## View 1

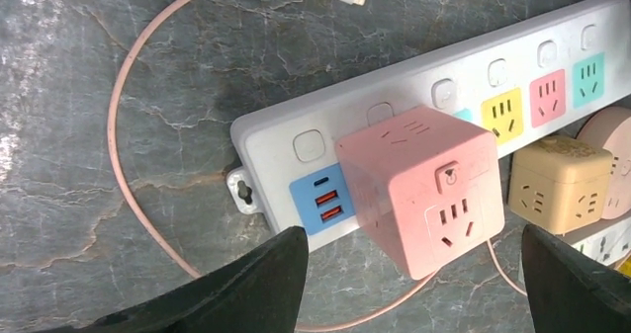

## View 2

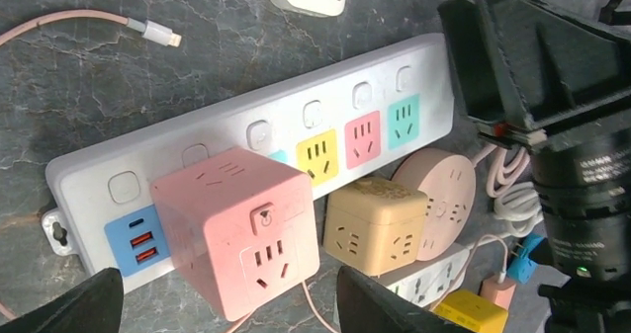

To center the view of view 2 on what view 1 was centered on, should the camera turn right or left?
Left.
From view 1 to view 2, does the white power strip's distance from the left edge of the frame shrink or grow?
Shrink.
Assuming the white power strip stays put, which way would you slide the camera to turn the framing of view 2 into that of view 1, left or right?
Left.
